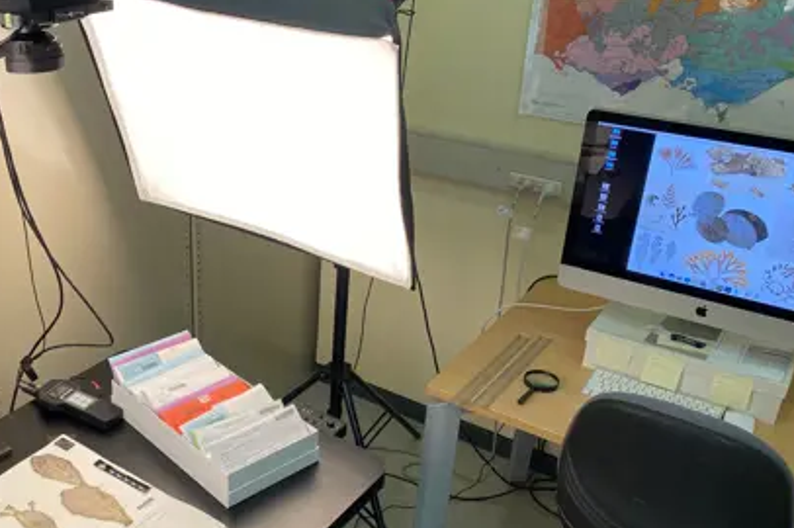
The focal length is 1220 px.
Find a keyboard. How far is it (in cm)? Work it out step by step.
Position in the image: (648, 392)
Opposite edges: (587, 380), (724, 409)
Size in the image = sqrt((724 - 587)^2 + (409 - 380)^2) = 140 px
True size ≈ 30.7 cm
Depth = focal length * true size / size in the image = 1220 * 30.7 / 140 = 267.5 cm
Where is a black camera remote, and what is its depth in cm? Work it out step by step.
Position in the image: (79, 405)
Opposite edges: (38, 390), (122, 421)
Size in the image = sqrt((122 - 38)^2 + (421 - 390)^2) = 90 px
True size ≈ 18.3 cm
Depth = focal length * true size / size in the image = 1220 * 18.3 / 90 = 248.1 cm
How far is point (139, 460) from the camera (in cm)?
235.7
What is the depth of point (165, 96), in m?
2.488
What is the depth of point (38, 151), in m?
2.608
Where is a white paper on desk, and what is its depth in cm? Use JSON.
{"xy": [88, 525], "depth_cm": 219.6}
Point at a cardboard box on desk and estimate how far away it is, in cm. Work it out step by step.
Position in the image: (687, 370)
Opposite edges: (587, 333), (789, 388)
Size in the image = sqrt((789 - 587)^2 + (388 - 333)^2) = 209 px
True size ≈ 44.4 cm
Depth = focal length * true size / size in the image = 1220 * 44.4 / 209 = 259.2 cm
